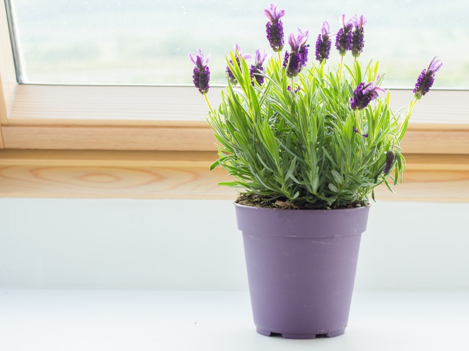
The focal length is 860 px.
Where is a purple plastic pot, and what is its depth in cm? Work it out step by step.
Pixel: (301, 267)
Edges: (301, 210), (301, 338)
Span in pixels = 338 - 210 = 128 px
Physical span: about 12.4 cm
Distance = focal length * physical span / span in pixels = 860 * 12.4 / 128 = 83.3 cm
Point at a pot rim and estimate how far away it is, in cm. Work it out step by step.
Pixel: (300, 210)
Edges: (235, 206), (368, 208)
Span in pixels = sqrt((368 - 235)^2 + (208 - 206)^2) = 133 px
Physical span: about 13.2 cm
Distance = focal length * physical span / span in pixels = 860 * 13.2 / 133 = 85.4 cm
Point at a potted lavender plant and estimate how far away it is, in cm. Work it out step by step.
Pixel: (306, 167)
Edges: (301, 336), (306, 31)
Span in pixels = sqrt((306 - 301)^2 + (336 - 31)^2) = 305 px
Physical span: about 29.4 cm
Distance = focal length * physical span / span in pixels = 860 * 29.4 / 305 = 82.9 cm
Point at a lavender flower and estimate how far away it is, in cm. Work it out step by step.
Pixel: (296, 53)
Edges: (291, 76), (300, 28)
Span in pixels = sqrt((300 - 291)^2 + (76 - 28)^2) = 49 px
Physical span: about 4.6 cm
Distance = focal length * physical span / span in pixels = 860 * 4.6 / 49 = 80.7 cm
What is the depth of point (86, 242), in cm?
109.9
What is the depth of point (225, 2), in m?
1.14
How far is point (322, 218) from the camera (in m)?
0.82
